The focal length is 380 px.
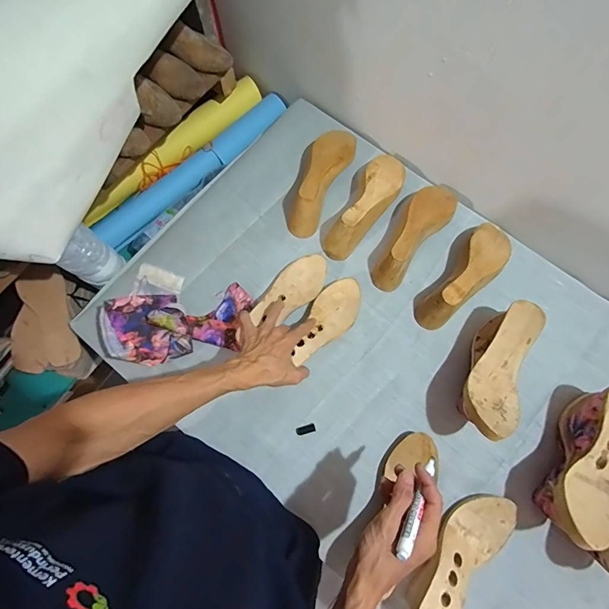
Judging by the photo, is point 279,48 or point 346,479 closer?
point 346,479

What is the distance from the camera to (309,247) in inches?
30.94

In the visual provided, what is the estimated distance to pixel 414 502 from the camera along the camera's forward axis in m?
0.448

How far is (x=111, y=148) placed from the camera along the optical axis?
1.964 feet

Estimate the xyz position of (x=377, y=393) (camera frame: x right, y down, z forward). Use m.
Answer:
(0.134, 0.163, 0.703)

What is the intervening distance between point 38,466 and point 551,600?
2.517 ft

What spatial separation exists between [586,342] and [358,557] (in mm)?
596

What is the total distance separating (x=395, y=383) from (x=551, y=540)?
1.167 feet

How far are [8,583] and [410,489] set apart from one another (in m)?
0.386

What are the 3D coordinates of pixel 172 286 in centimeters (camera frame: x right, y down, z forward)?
(-25.8, -3.4, 74.6)

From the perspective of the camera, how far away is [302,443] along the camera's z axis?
672 millimetres

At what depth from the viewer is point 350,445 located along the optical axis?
676 mm

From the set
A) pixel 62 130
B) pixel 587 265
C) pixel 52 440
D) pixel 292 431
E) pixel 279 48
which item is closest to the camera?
pixel 52 440

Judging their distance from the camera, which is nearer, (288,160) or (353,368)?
(353,368)

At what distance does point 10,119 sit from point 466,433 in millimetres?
822

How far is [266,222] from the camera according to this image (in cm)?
79.1

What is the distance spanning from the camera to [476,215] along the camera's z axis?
0.798 meters

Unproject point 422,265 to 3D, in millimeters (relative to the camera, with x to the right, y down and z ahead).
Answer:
(237, -79, 769)

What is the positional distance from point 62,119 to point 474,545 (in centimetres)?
88.5

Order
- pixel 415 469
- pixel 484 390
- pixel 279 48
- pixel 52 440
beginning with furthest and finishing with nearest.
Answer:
pixel 279 48, pixel 484 390, pixel 415 469, pixel 52 440

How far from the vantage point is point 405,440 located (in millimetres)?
655

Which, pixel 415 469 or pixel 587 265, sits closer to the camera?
pixel 415 469

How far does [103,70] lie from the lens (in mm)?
533
